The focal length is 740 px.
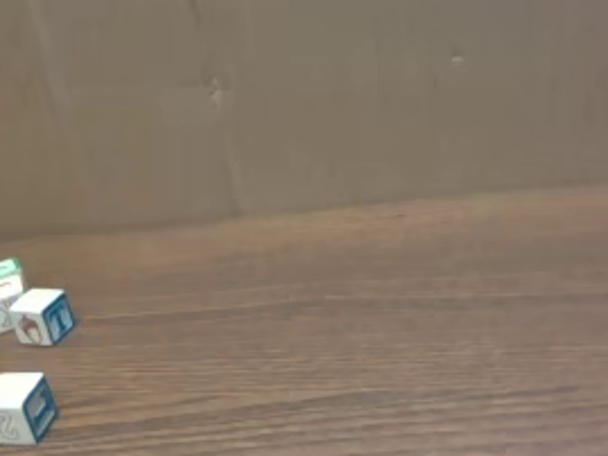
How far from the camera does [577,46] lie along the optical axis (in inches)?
22.45

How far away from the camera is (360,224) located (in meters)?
0.61

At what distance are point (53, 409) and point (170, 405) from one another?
0.07 m

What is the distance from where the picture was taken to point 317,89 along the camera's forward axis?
1.984 ft

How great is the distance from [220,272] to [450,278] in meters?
0.17

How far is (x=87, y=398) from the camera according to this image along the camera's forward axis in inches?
17.24

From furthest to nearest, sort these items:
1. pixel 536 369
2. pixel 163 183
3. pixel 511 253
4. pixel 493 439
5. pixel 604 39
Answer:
pixel 163 183
pixel 604 39
pixel 511 253
pixel 536 369
pixel 493 439

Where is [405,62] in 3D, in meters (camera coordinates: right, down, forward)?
(0.077, -0.129, 0.588)

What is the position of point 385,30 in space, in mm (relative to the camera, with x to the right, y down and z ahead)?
(60, -152, 579)

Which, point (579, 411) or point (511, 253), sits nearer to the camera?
point (579, 411)

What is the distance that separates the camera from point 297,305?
19.90 inches

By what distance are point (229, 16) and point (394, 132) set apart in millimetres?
162

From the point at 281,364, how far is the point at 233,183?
244 millimetres

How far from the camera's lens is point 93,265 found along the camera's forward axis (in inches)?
24.14

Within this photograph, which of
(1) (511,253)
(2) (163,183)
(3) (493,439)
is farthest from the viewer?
(2) (163,183)

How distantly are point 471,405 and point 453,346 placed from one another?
5.3 centimetres

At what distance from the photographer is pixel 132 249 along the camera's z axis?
0.63m

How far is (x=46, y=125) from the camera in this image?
646 mm

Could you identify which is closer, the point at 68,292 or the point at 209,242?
the point at 68,292

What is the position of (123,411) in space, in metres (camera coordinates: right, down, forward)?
(-0.107, 0.109, 0.422)

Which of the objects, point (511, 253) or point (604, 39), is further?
point (604, 39)

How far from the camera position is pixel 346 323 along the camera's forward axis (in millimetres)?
477

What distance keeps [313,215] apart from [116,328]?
0.672 ft
